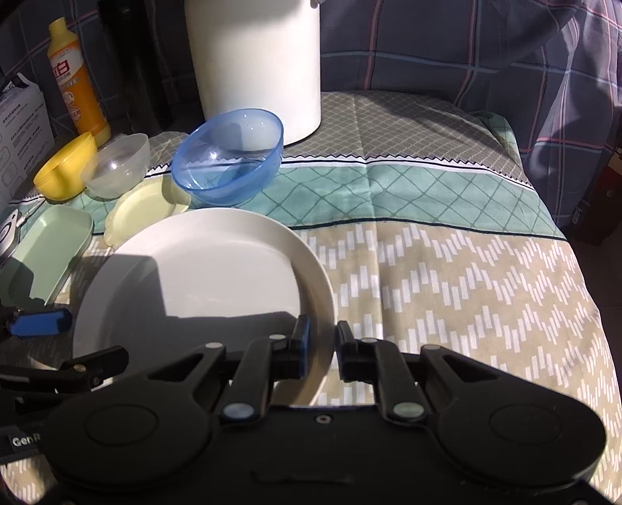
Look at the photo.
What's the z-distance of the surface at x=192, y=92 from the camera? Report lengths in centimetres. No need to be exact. Approximately 38 cm.
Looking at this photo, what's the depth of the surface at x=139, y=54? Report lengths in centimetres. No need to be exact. Approximately 25 cm.
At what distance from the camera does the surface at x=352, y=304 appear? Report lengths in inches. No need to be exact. Approximately 7 in.
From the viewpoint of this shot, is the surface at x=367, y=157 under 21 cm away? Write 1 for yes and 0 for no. 0
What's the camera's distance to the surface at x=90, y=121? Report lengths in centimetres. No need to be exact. Approximately 30 cm.
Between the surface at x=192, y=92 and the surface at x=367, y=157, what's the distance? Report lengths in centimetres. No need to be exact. Approximately 32 cm.
